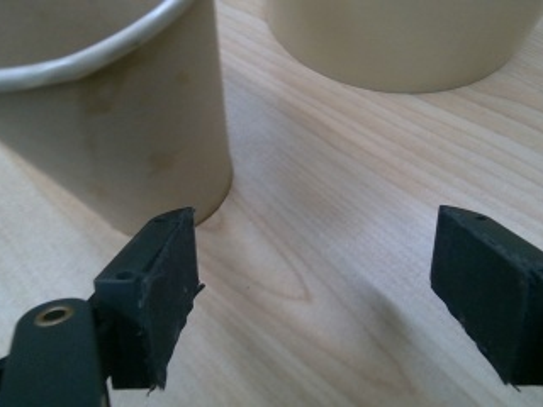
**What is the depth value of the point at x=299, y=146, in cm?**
Estimated at 15.3 centimetres.

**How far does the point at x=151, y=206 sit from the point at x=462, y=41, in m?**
Approximately 0.131 metres.

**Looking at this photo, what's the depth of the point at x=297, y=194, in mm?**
Roughly 142 millimetres.

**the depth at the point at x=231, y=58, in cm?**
Looks like 18.0 centimetres.

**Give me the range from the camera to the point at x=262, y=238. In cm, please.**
It's about 13.4 centimetres away.

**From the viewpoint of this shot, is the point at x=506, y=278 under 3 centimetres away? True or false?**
false

